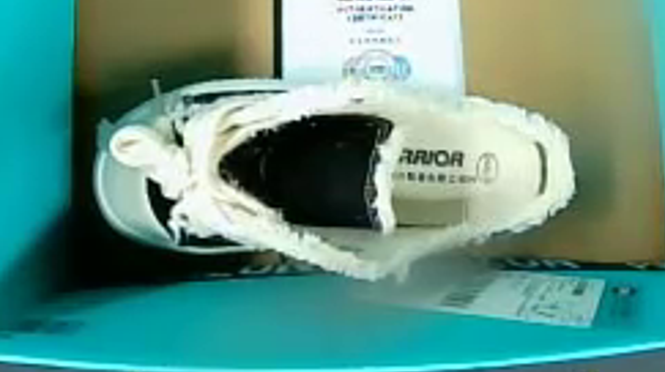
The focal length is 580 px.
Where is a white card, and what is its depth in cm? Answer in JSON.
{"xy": [359, 15], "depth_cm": 34.6}
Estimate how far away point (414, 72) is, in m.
0.347
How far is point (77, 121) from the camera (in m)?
0.339
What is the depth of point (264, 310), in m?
0.265
